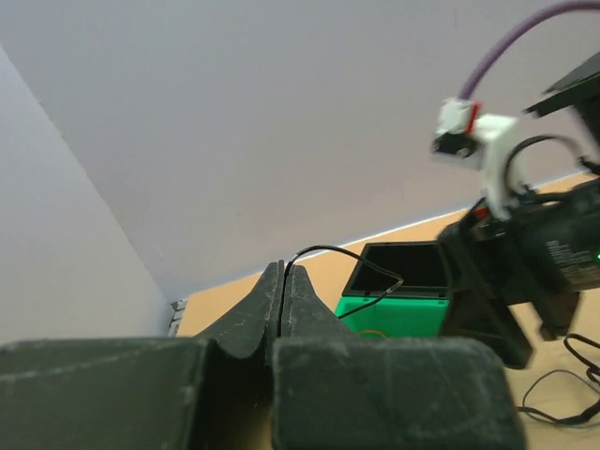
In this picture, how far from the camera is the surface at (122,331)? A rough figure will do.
23 inches
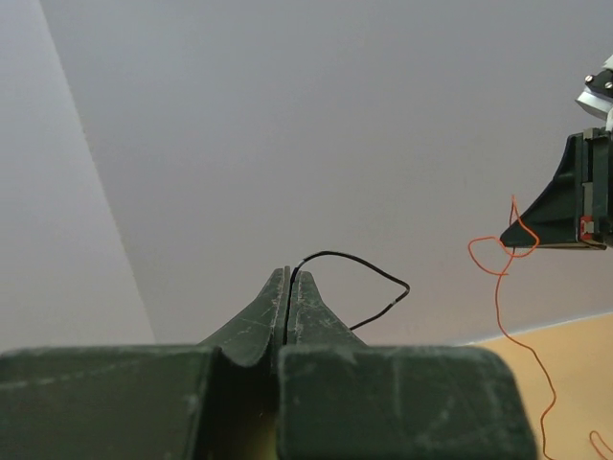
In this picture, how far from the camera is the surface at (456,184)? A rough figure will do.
27 inches
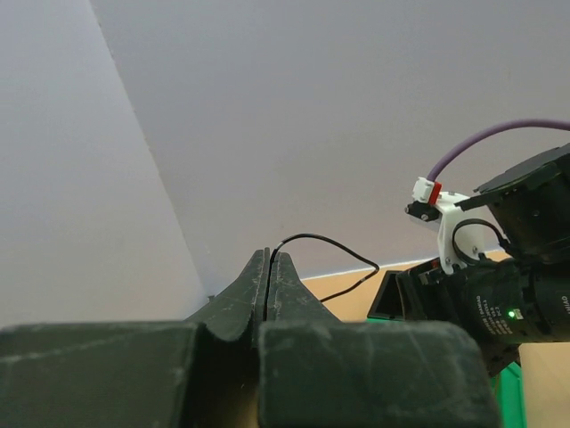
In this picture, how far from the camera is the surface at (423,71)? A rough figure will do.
22 inches
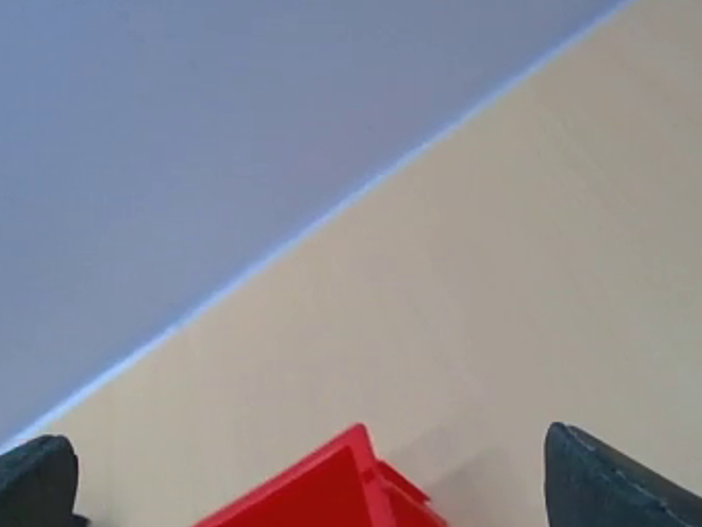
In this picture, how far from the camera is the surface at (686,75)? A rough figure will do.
21 inches
